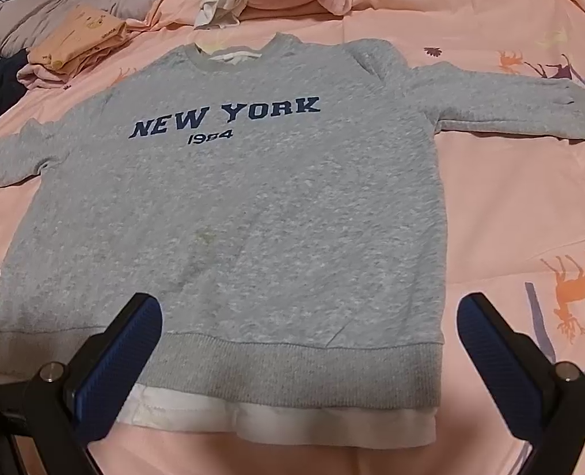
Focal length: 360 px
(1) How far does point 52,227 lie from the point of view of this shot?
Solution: 30 cm
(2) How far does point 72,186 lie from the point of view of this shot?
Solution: 34 cm
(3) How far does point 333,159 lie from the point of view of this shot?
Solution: 31 cm
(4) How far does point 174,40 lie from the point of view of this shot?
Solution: 52 cm
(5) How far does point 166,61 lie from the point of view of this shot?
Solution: 46 cm
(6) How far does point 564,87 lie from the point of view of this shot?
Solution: 32 cm
